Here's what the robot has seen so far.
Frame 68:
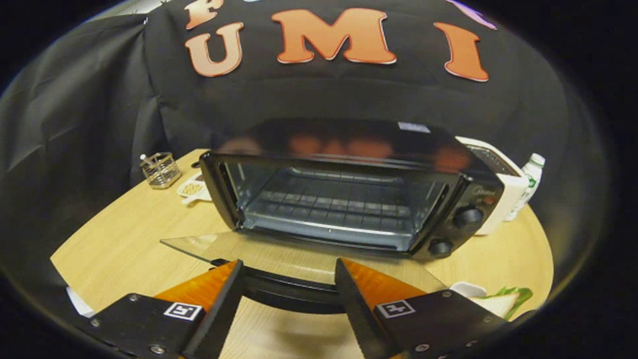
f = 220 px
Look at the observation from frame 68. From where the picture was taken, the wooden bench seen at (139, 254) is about 34.0 centimetres away.
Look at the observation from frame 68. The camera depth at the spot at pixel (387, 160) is 24.4 centimetres.
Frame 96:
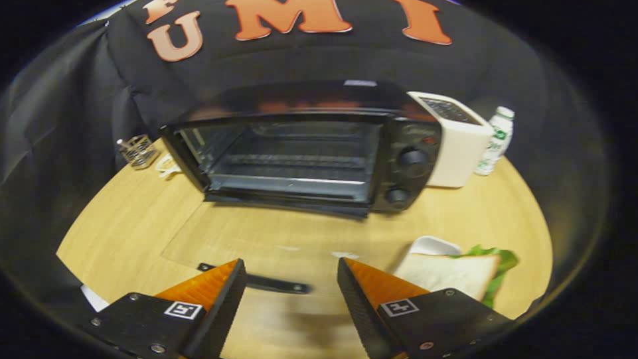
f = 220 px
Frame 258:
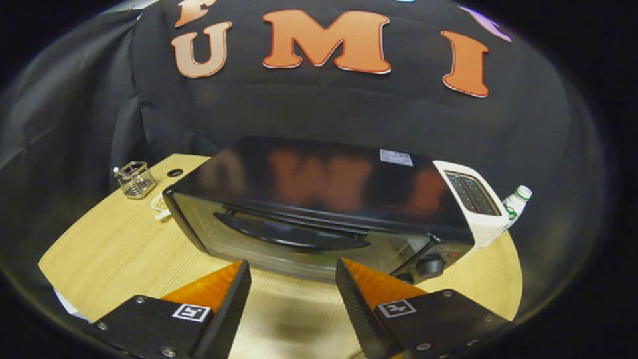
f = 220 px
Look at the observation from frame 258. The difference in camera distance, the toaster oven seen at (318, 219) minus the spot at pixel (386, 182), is -7.0 centimetres.
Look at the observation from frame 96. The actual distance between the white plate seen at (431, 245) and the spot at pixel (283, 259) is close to 22.4 centimetres.
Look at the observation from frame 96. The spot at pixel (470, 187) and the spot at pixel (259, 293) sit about 46.8 centimetres from each other.
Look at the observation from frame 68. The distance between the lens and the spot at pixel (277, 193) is 44.9 centimetres.
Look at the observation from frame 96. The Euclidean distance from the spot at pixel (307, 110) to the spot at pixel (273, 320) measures 30.6 centimetres.
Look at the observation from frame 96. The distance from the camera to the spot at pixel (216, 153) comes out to 41.4 centimetres.
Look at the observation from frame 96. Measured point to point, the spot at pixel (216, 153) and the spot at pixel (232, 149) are 5.2 centimetres apart.
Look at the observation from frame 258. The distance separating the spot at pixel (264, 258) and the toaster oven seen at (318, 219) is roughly 15.6 centimetres.
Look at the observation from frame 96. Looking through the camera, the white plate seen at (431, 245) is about 27.0 centimetres away.
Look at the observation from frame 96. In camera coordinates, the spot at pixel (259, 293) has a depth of 25.7 centimetres.
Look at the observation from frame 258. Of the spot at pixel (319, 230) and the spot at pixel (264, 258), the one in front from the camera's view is the spot at pixel (319, 230).
